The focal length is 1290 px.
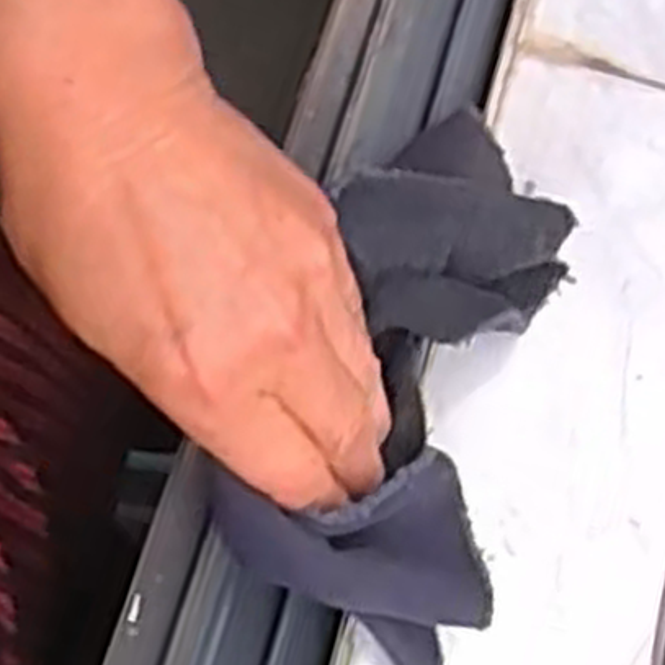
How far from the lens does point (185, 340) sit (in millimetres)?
334

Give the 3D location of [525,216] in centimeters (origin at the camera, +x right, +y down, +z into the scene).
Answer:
(6.7, -4.0, 44.4)

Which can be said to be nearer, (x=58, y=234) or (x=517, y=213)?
(x=58, y=234)

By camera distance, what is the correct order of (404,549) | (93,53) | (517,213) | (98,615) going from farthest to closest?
1. (98,615)
2. (517,213)
3. (404,549)
4. (93,53)

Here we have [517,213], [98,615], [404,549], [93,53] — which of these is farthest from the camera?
[98,615]

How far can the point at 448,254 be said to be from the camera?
1.346 ft

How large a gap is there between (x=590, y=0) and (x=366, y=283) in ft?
0.617

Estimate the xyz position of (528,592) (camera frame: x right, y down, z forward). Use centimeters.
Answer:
(6.5, 8.6, 42.9)

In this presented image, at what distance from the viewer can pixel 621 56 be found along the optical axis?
50.4 cm

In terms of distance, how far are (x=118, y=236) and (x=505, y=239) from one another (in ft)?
0.488

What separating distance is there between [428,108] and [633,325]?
0.109 m

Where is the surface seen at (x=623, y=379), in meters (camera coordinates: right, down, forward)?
(0.104, 0.017, 0.459)

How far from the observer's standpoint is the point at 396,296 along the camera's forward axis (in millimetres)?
404

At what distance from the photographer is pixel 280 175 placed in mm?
358

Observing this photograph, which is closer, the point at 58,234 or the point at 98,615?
the point at 58,234

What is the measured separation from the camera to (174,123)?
34.1cm

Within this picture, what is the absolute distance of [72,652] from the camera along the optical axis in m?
1.172

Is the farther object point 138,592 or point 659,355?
point 659,355

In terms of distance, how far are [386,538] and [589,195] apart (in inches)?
6.89

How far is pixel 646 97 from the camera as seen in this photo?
0.497 meters

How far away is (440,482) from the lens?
391 millimetres

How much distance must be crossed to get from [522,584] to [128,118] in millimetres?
206
